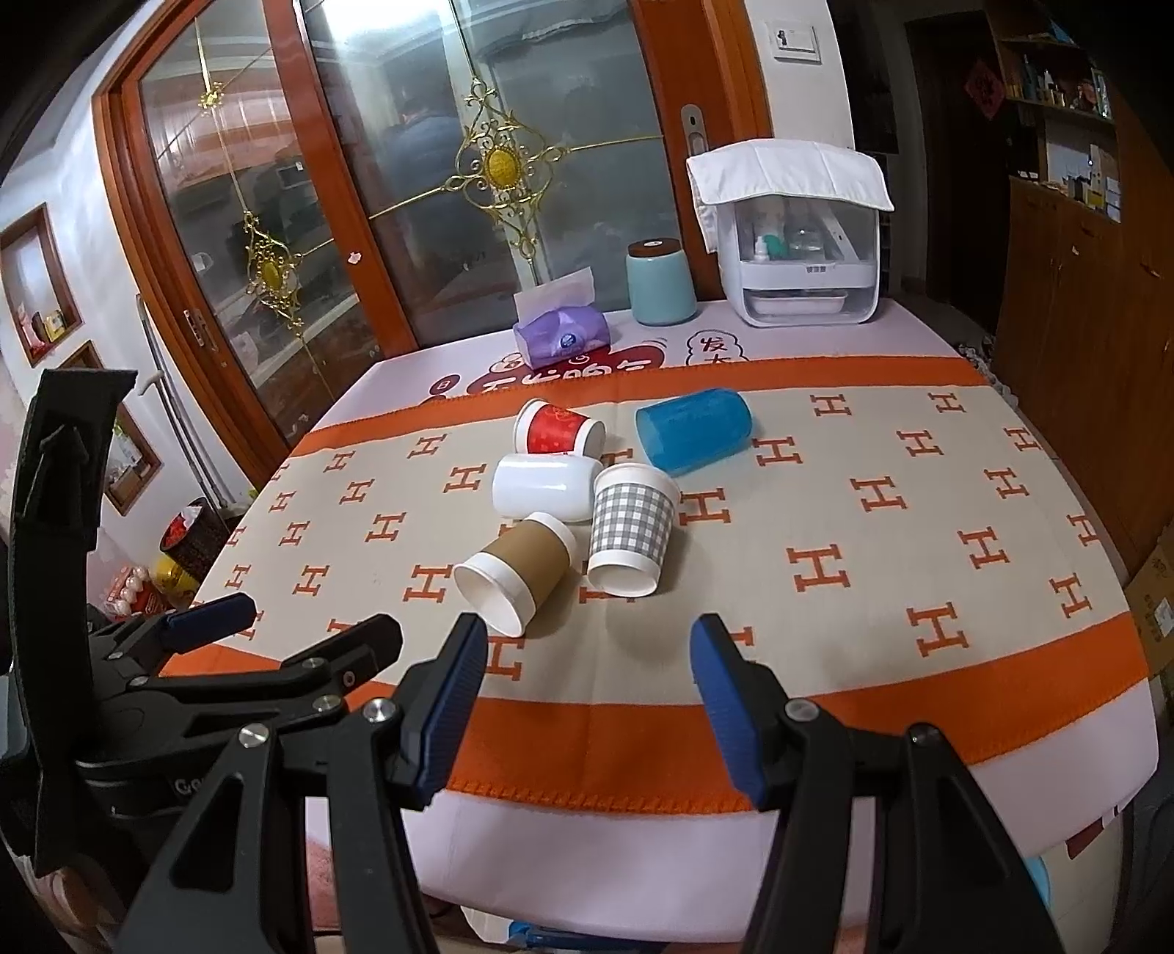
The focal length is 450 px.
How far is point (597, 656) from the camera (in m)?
0.320
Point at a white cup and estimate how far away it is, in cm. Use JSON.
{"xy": [556, 485], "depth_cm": 39.6}
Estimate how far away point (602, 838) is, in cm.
22.4
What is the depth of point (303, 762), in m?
0.065
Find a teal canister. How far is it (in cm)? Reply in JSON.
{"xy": [662, 296], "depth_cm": 67.2}
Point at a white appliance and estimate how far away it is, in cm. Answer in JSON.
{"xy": [789, 213], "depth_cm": 51.8}
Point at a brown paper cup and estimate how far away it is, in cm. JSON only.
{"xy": [507, 577], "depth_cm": 31.1}
